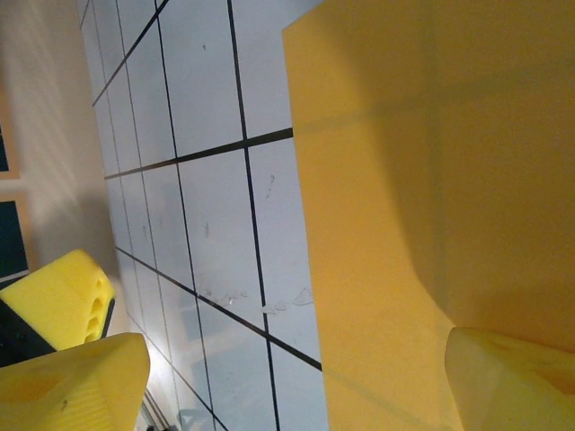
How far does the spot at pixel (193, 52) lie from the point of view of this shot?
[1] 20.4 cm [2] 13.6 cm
[1] 20.4 cm
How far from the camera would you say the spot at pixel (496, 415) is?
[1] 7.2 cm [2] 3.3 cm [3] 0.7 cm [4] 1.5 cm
[1] 7.2 cm
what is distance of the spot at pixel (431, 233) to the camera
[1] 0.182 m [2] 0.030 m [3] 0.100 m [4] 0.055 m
[3] 0.100 m
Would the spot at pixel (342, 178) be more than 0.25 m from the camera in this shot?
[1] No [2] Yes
[1] No
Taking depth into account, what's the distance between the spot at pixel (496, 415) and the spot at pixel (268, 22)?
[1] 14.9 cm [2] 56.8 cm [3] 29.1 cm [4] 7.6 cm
[1] 14.9 cm
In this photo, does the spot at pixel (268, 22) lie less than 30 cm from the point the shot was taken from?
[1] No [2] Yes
[2] Yes
